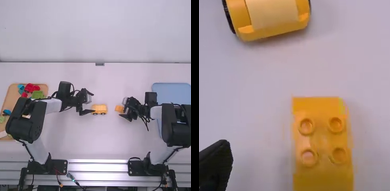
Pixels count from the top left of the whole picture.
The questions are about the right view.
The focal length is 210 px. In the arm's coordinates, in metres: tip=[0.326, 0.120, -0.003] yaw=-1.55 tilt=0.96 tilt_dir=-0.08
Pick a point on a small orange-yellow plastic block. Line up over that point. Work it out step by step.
Small orange-yellow plastic block: pixel (322, 148)
Where the gripper would land: (322, 152)
Offset right in the picture ≈ 0.000 m
Offset up in the picture ≈ 0.002 m
Picture right, in the arm's axes = (cos(yaw), sin(yaw)) = (cos(-1.55), sin(-1.55)) = (0.021, -1.000)
Picture up, in the arm's axes = (-sin(yaw), cos(yaw)) = (1.000, 0.021)
Move = offset right × picture right + offset up × picture up = 0.000 × (0.021, -1.000) + 0.002 × (1.000, 0.021) = (0.002, 0.000) m
Target = tip + move = (0.326, 0.120) + (0.002, 0.000) = (0.328, 0.120) m
Length of the move = √(0.002² + 0.000²) = 0.002 m
Lined up already (within 0.02 m)? 0.002 < 0.02, so yes
